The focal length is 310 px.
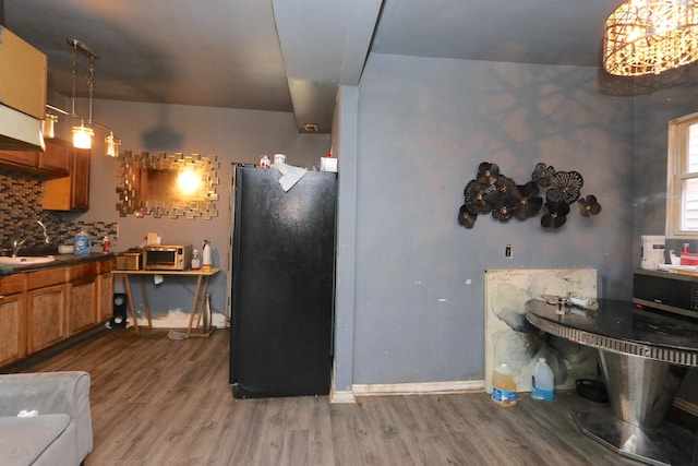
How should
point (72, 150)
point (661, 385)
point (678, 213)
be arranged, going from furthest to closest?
1. point (72, 150)
2. point (678, 213)
3. point (661, 385)

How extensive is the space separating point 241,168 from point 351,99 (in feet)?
3.33

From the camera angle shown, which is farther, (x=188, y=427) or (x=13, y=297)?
(x=13, y=297)

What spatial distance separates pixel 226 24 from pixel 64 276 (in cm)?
283

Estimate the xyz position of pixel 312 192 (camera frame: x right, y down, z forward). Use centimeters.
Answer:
(-29, -32, 247)

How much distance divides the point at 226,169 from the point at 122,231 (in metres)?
1.50

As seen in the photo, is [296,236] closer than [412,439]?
No

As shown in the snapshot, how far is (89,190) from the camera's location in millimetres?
3914

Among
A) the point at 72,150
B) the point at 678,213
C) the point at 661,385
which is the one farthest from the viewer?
the point at 72,150

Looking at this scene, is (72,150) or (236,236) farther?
(72,150)

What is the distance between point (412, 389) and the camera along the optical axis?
255cm

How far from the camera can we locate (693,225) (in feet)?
7.78

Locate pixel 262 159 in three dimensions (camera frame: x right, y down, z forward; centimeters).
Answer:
(-70, -59, 256)

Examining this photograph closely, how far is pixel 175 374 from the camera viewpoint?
9.08 feet

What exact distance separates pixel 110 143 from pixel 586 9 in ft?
12.2

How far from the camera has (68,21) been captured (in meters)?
2.38

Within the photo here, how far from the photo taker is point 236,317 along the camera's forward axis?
2393 mm

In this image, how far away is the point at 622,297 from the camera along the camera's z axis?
2766 millimetres

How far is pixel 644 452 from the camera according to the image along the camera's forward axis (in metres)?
1.83

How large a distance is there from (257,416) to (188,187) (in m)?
2.98

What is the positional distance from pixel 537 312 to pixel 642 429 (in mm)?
895

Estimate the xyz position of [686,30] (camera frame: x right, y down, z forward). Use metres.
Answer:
(1.56, -0.94, 1.46)

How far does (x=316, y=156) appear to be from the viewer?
4246 millimetres
